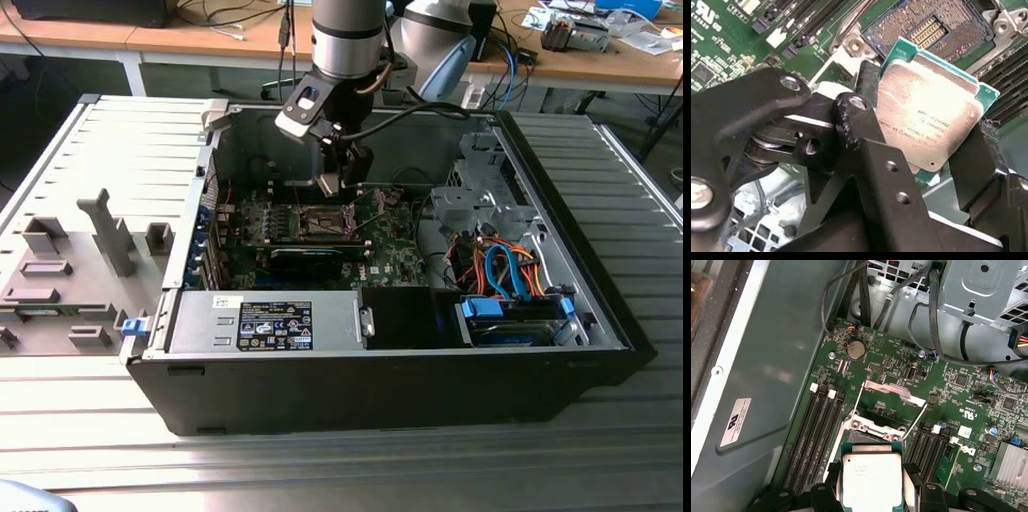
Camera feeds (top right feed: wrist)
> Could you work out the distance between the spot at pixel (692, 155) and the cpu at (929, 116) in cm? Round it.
9 cm.
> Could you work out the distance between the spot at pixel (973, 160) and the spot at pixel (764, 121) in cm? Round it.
8 cm.
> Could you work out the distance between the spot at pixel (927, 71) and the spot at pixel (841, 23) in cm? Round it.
9 cm.
